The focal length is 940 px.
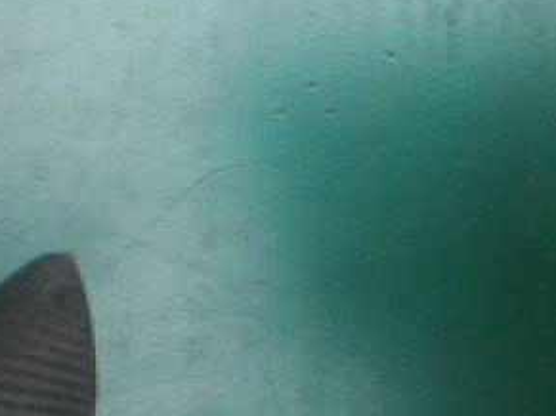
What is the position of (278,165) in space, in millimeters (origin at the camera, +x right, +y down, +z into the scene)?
(0, -13, 284)

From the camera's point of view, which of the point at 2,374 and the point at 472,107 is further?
the point at 472,107

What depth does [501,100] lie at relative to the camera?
317 mm

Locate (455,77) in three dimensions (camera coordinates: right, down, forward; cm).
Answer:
(5.9, -4.3, 30.8)

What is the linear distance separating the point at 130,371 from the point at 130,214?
0.137ft

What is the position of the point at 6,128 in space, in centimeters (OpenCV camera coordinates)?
(-6.9, -2.1, 25.3)

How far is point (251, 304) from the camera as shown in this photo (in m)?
0.283

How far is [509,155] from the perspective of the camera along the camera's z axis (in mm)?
319

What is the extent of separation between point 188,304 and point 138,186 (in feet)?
0.119

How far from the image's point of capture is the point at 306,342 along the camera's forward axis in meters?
0.292

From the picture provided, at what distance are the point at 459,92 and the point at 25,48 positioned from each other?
13.8 cm

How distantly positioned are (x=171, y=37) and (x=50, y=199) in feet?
0.179

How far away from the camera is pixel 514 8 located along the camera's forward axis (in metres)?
0.317

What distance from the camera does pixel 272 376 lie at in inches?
11.35

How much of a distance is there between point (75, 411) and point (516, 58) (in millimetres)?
236

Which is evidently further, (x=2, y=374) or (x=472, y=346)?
(x=472, y=346)

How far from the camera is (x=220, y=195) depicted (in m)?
0.277

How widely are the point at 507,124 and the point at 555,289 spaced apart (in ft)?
0.197

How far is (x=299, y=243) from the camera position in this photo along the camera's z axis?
0.288m

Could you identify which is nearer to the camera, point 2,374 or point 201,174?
point 2,374

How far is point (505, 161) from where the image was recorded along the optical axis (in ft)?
1.044
